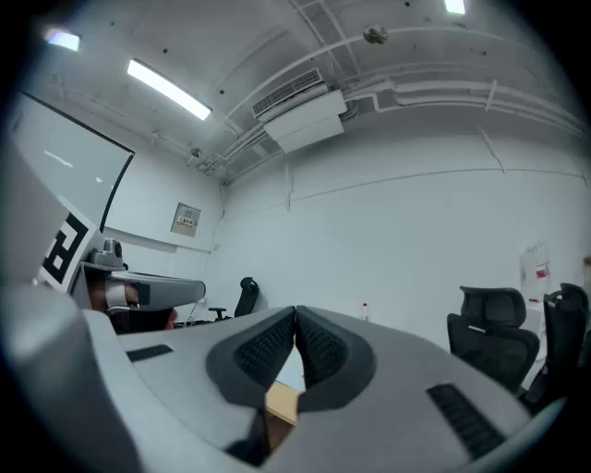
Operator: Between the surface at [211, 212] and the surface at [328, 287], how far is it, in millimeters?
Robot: Around 2512 mm, point to point.
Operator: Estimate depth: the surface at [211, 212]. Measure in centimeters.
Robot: Roughly 246.7 cm.
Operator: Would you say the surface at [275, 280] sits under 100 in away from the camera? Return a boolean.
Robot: true
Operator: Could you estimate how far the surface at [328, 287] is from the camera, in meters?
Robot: Approximately 1.274 m.
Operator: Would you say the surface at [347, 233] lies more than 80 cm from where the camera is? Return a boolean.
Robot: true
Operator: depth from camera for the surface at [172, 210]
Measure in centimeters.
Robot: Depth: 188.1 cm.
